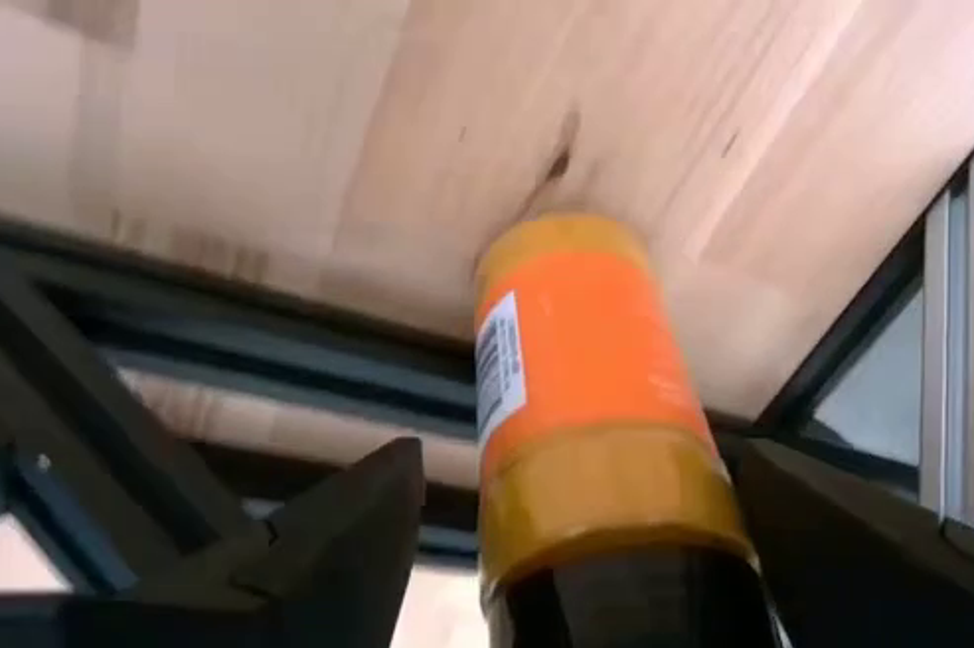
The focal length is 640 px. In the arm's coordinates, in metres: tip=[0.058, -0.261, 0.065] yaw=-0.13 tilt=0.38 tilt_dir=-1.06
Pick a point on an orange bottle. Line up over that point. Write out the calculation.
Orange bottle: pixel (593, 404)
Spot straight below the gripper: (586, 473)
Offset right in the picture ~ 0.003 m
Offset up in the picture ~ 0.011 m
Picture right, in the arm's axes = (cos(yaw), sin(yaw)) = (cos(-0.13), sin(-0.13)) = (0.992, -0.130)
Picture up, in the arm's axes = (-sin(yaw), cos(yaw)) = (0.130, 0.992)
Move = offset right * picture right + offset up * picture up = 0.003 * (0.992, -0.130) + 0.011 * (0.130, 0.992) = (0.004, 0.011) m
Target = tip + move = (0.058, -0.261) + (0.004, 0.011) = (0.062, -0.250) m
Length of the move = sqrt(0.004**2 + 0.011**2) = 0.012 m
Lined up before moving (within 0.02 m)? 0.012 < 0.02, so yes
